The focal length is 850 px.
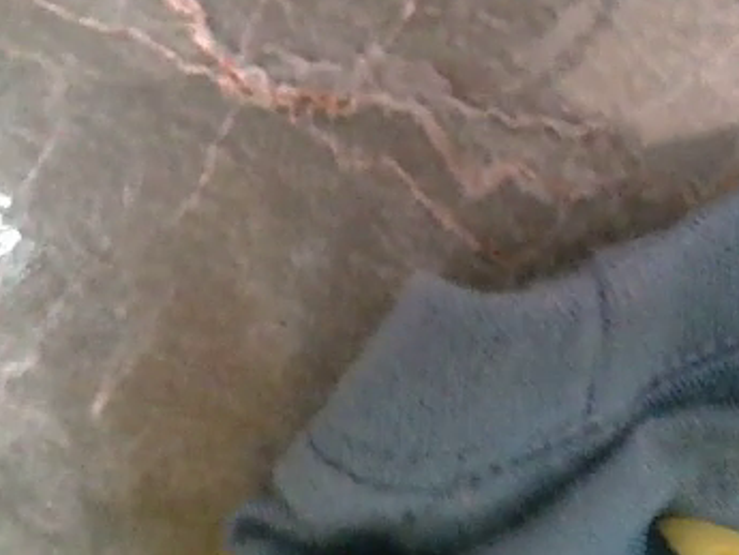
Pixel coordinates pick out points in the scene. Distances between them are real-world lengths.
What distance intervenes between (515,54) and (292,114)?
0.020 metres

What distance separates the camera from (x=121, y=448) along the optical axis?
0.292ft

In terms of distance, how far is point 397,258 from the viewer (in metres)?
0.080

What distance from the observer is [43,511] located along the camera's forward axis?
0.303ft

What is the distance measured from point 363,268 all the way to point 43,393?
34mm

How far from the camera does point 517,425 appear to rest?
79mm

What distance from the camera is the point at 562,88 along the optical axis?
0.239 ft

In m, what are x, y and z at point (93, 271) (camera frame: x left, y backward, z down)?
(0.025, -0.080, -0.001)

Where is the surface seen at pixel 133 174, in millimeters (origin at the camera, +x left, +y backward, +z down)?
(20, -76, -9)

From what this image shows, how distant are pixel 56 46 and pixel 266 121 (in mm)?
18

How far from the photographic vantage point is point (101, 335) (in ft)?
0.273

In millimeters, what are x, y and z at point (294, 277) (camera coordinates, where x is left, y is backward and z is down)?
(7, -81, 0)

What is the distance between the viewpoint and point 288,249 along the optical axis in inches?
3.13

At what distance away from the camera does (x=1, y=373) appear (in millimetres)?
85

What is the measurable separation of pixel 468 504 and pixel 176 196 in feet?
0.130

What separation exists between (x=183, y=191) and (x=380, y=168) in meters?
0.018

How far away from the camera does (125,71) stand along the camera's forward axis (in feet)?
0.236

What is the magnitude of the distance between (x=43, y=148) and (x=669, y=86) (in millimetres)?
55
